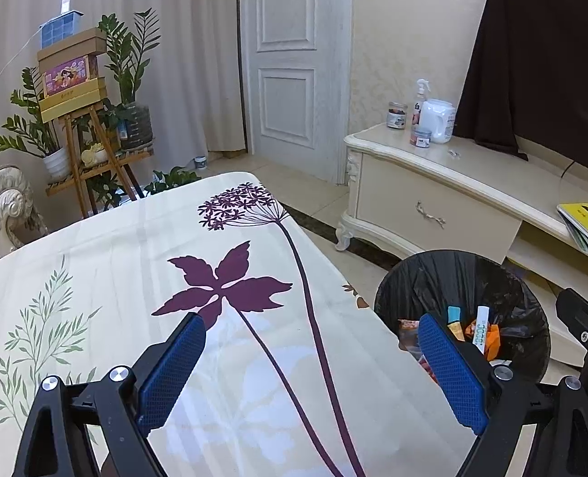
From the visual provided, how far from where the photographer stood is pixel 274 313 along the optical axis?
23.9 cm

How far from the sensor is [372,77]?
1278 millimetres

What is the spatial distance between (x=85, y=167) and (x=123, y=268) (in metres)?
1.06

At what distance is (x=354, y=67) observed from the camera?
1.31 metres

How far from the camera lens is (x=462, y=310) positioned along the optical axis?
379 millimetres

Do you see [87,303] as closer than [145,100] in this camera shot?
Yes

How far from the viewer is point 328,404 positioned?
173 millimetres

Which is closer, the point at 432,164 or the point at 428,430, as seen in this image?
the point at 428,430

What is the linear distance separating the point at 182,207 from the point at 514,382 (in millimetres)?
414

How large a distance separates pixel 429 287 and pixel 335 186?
1427mm

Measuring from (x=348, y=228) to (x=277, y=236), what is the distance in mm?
867

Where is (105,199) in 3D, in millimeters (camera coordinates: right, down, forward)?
(-913, -185, 1118)

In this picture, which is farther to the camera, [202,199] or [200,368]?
[202,199]

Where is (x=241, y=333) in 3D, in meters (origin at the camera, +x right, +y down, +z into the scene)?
(-0.045, 0.080, 0.224)

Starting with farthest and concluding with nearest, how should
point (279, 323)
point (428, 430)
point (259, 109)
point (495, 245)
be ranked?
1. point (259, 109)
2. point (495, 245)
3. point (279, 323)
4. point (428, 430)

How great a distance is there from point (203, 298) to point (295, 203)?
137.0cm

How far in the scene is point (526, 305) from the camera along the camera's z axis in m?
0.31

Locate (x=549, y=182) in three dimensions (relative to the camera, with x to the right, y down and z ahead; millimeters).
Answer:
(953, -216, 707)

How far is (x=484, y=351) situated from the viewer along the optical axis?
32.2cm

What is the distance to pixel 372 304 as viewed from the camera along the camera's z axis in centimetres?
102.0

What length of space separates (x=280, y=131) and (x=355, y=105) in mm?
648

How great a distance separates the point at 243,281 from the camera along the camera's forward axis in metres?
0.27

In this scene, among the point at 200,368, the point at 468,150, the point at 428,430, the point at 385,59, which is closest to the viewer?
the point at 428,430
